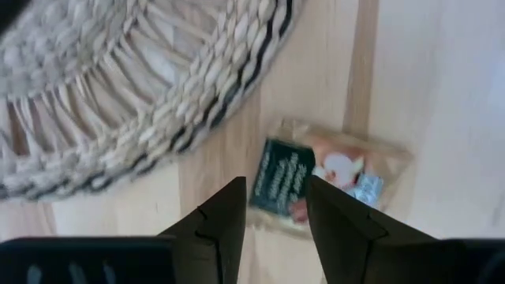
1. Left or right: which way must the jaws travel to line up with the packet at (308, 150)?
Right.
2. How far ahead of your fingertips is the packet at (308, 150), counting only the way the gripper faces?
~0.035m.
